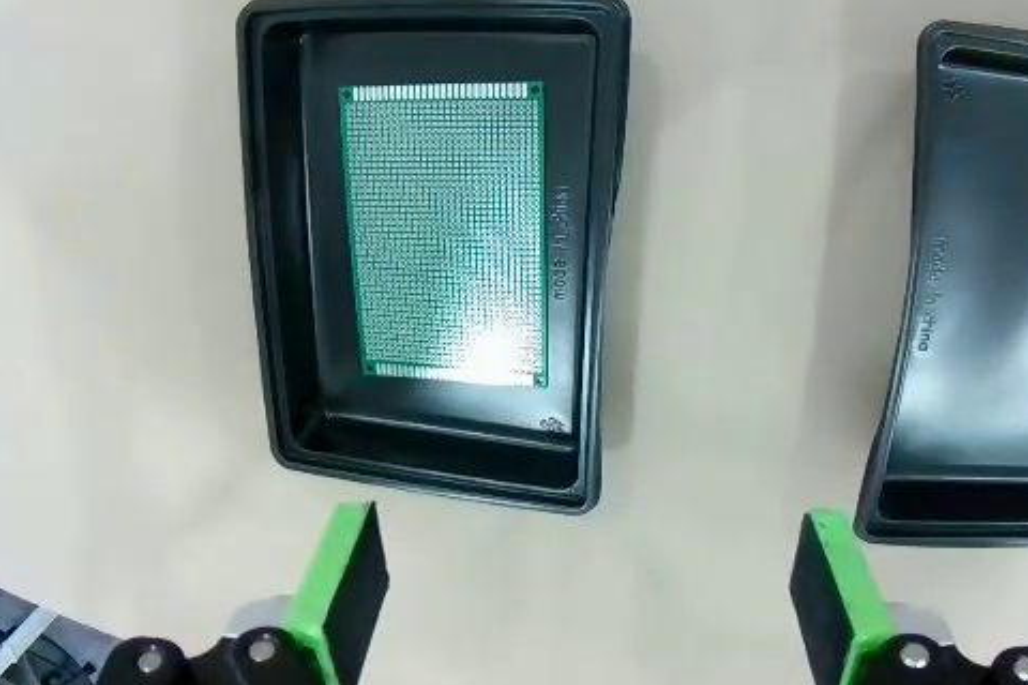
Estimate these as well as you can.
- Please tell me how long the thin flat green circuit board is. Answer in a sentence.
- The actual length of the thin flat green circuit board is close to 12.0 centimeters.
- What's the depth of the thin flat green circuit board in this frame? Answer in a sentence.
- The thin flat green circuit board has a depth from the camera of 29.2 centimeters.
